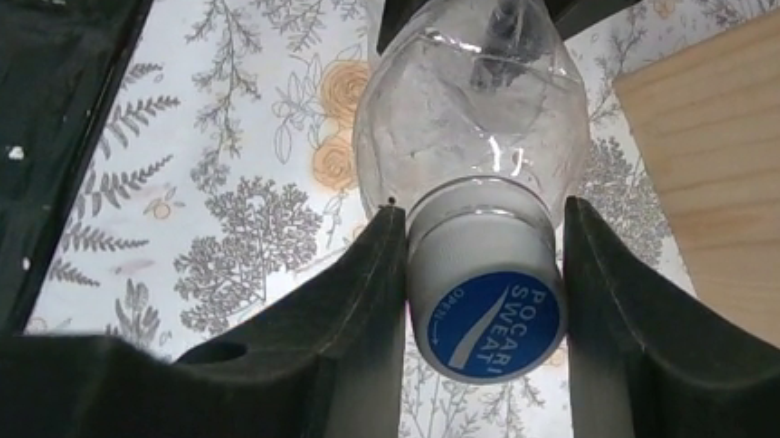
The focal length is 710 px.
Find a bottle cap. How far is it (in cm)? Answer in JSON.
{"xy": [487, 303], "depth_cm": 12.3}
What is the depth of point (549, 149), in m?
0.16
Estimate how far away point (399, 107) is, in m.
0.17
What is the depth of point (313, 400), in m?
0.07
